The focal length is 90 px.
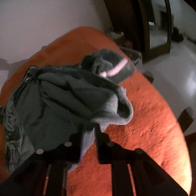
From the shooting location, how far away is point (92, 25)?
0.975 meters

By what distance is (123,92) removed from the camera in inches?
7.55

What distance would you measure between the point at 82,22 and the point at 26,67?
2.895 feet

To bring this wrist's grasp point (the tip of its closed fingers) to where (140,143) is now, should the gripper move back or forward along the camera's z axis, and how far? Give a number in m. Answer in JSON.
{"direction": "forward", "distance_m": 0.043}

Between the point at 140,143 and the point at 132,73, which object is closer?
the point at 140,143

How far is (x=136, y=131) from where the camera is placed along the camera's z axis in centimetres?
18.3

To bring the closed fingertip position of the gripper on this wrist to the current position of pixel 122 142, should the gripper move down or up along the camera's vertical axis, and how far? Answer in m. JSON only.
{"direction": "down", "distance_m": 0.053}

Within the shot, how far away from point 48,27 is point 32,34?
224mm

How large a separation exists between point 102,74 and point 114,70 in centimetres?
3.6

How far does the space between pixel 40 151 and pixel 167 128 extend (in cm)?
24.4

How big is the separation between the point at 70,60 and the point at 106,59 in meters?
0.188

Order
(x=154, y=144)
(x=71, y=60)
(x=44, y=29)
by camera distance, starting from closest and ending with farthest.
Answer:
(x=154, y=144)
(x=71, y=60)
(x=44, y=29)

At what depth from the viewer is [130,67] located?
26.9cm

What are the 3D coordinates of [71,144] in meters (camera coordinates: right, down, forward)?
(-0.023, 0.041, 0.072)

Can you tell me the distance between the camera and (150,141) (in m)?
0.167

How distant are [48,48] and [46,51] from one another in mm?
37

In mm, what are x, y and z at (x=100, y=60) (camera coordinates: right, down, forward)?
(10, -113, 264)

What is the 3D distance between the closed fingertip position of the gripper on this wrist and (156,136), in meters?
0.159

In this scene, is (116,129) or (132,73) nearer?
(116,129)

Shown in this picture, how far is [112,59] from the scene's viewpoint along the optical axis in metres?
0.273

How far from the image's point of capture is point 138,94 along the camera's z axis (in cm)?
23.4

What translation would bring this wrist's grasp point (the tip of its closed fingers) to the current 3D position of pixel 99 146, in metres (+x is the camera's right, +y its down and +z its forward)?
(0.013, 0.002, -0.053)

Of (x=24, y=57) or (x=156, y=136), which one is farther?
(x=24, y=57)

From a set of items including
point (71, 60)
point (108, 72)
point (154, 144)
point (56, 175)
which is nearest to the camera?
point (56, 175)

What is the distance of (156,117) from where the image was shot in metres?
0.191

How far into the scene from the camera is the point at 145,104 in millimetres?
214

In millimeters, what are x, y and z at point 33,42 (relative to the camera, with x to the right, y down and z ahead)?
(-797, -724, 813)
